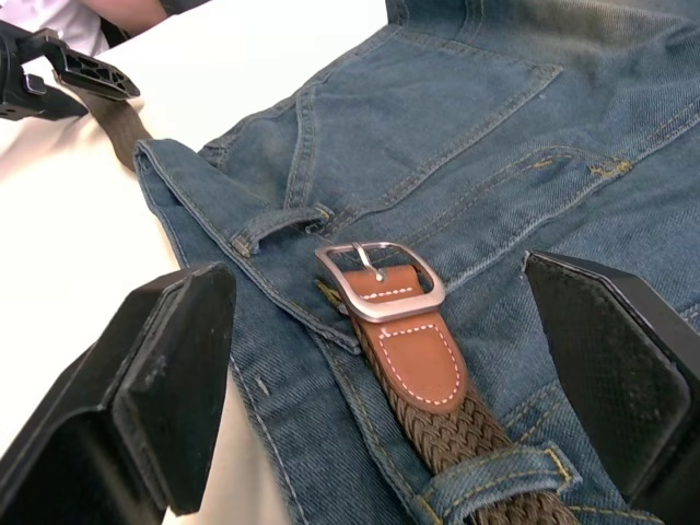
> whats closer to the camera the spot at pixel [119, 417] or the spot at pixel [112, 247]
spot at pixel [119, 417]
> From where this photo was taken, how far away is the spot at pixel [631, 81]? I need it in mm.
241
> Does the spot at pixel [41, 276] fall at a range of less than 600 mm from the camera? True or false?
true
> From where the camera is, is the spot at pixel [331, 263] the more distant one compared to the spot at pixel [356, 219]? True or false?
false
> Range to the spot at pixel [665, 230]? I need it in mm.
171
